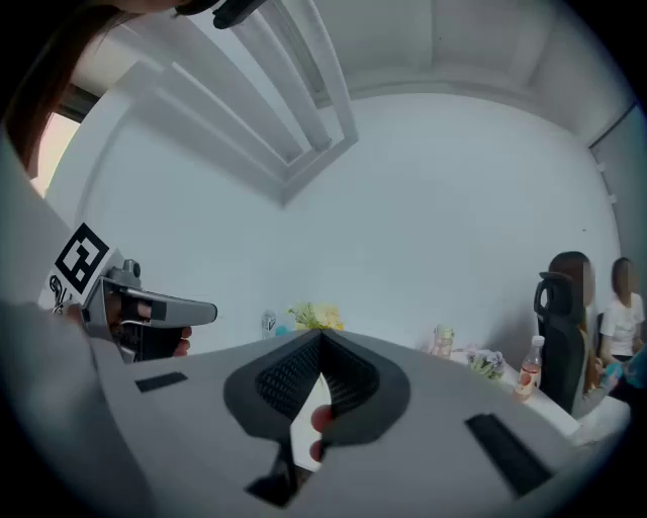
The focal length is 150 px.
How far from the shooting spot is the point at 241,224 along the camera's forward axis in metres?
0.67

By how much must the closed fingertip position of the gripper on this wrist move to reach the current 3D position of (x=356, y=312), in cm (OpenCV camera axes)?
(15.9, 24.6, 62.3)

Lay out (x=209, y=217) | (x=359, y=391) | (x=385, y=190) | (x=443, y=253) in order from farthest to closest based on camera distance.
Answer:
(x=385, y=190) > (x=443, y=253) > (x=209, y=217) > (x=359, y=391)

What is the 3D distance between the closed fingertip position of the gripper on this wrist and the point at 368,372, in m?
0.05

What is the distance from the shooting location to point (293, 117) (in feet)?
2.43

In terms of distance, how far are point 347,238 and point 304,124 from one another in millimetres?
704

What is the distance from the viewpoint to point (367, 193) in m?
0.79

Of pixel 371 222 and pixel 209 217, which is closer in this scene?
pixel 209 217

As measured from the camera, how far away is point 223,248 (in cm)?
58.2

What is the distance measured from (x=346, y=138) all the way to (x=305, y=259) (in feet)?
2.65

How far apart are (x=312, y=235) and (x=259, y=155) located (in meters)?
0.57

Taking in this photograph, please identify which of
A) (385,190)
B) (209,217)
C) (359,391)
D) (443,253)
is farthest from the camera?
(385,190)

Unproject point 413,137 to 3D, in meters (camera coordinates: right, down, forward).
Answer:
(0.546, -0.716, 0.739)

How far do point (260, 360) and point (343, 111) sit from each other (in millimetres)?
1007

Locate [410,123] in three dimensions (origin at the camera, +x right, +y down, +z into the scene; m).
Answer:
(0.561, -0.848, 0.754)

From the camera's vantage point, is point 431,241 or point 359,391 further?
point 431,241

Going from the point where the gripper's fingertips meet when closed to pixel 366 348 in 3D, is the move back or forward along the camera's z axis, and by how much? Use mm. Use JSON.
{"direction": "back", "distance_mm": 31}

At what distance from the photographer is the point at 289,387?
6.8 centimetres

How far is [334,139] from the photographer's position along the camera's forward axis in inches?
36.32

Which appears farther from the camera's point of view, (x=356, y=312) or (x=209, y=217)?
(x=356, y=312)

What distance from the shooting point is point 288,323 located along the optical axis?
84.3cm

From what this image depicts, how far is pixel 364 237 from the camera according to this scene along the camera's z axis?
0.77 m

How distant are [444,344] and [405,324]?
0.673ft

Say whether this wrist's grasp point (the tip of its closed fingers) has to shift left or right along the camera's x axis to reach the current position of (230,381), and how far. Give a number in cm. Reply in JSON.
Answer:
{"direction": "left", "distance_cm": 3.0}

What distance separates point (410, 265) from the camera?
0.67 metres

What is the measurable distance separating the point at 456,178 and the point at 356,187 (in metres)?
0.57

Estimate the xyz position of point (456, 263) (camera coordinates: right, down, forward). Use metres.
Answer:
(0.621, 0.053, 0.599)
